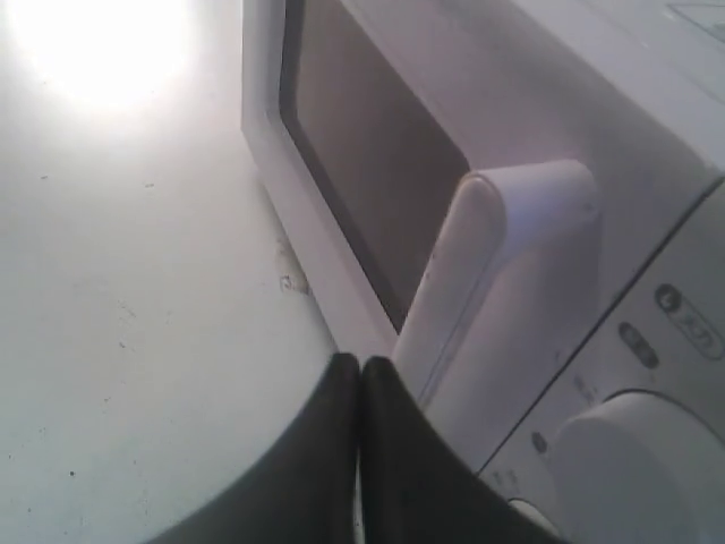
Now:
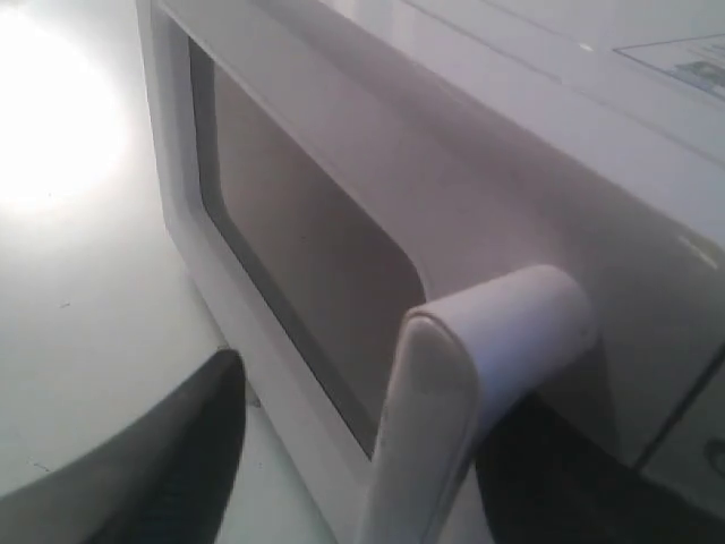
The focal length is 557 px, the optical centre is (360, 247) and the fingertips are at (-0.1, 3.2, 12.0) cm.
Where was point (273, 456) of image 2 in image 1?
[314, 329]
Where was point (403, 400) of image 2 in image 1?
[452, 236]
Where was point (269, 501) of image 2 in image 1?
[301, 358]
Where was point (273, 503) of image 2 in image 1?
[304, 360]
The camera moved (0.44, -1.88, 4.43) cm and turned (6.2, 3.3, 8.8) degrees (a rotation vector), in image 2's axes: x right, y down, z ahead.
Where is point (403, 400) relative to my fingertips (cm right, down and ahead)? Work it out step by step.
Match in image 1: (452, 236)
Lens distortion: small
With the camera's turn undone = (452, 236) rotated by (-6.2, -3.3, -8.8) degrees = (421, 285)
Disparity in y = 285 - 400 = -115 px
Pixels from centre = 285 - 247 = 38 px
Depth = (focal length · move down - pixels from centre · move ahead) / disparity = (557 · (-1.88) - 38 · 4.43) / (-115) = (-1047.16 - 168.34) / (-115) = -1215.5 / (-115) = 10.6 cm
Right of the camera = (x - centre x) · depth / focal length = (403 - 360) · 10.6 / 557 = 0.8 cm
Down from the camera = (y - centre y) · depth / focal length = (400 - 247) · 10.6 / 557 = 2.9 cm
Offset = (right, down, depth) - fingertips = (0.8, 2.9, 10.6) - (-0.1, 3.2, 12.0) = (0.9, -0.3, -1.4) cm
Between the fingers? yes
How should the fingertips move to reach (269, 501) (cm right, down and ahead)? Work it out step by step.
Match in image 1: (301, 358)
Lens distortion: small
With the camera's turn undone = (301, 358) rotated by (-6.2, -3.3, -8.8) degrees = (289, 434)
Disparity in y = 434 - 501 = -67 px
Pixels from centre = 434 - 247 = 187 px
Depth = (focal length · move down - pixels from centre · move ahead) / disparity = (557 · (-1.88) - 187 · 4.43) / (-67) = (-1047.16 - 828.41) / (-67) = -1875.57 / (-67) = 28.0 cm
Right of the camera = (x - centre x) · depth / focal length = (269 - 360) · 28.0 / 557 = -4.6 cm
Down from the camera = (y - centre y) · depth / focal length = (501 - 247) · 28.0 / 557 = 12.8 cm
Offset = (right, down, depth) - fingertips = (-4.6, 12.8, 28.0) - (-0.1, 3.2, 12.0) = (-4.5, 9.6, 16.0) cm
Between the fingers? no
